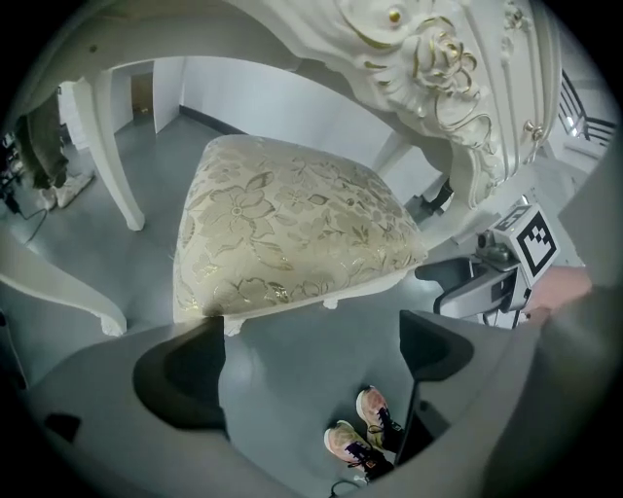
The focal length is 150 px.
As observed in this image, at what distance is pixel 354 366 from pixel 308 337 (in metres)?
0.224

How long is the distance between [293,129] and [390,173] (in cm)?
62.6

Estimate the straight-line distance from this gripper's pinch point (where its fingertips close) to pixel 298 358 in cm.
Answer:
44.2

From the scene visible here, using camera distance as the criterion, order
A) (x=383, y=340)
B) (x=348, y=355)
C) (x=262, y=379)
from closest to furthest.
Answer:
(x=262, y=379), (x=348, y=355), (x=383, y=340)

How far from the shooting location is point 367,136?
2.054 feet

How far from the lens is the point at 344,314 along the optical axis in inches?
21.53

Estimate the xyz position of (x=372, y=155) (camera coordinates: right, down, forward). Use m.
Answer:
(0.318, -0.483, 0.674)

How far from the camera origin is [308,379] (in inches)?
15.11

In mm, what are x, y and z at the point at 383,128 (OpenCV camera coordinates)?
(347, -577, 566)

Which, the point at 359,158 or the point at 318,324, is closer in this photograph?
the point at 318,324

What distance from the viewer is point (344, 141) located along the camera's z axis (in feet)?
2.276

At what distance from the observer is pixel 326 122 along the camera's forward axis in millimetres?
660

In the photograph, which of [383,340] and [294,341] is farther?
[383,340]

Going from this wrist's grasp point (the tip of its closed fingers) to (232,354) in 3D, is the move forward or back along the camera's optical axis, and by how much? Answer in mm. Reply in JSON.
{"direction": "forward", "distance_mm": 242}

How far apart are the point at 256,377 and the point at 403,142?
929 millimetres

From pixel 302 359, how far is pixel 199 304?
46.7 centimetres

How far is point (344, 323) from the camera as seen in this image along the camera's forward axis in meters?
0.528

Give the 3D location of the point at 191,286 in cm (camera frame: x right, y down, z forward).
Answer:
(-9.2, 3.1, 9.1)

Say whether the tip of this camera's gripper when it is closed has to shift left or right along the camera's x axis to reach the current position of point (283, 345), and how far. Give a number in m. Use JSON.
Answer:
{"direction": "left", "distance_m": 0.100}

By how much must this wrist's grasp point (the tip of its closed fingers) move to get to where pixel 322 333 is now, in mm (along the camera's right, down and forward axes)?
(30, 261, 375)

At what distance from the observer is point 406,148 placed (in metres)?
0.437

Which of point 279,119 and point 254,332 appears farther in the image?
point 279,119

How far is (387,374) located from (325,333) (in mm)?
366

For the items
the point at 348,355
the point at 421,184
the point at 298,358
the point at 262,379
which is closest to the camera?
the point at 262,379

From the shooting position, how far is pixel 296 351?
42.4cm

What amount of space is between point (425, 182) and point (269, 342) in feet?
3.341

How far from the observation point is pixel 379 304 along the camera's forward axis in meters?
0.625
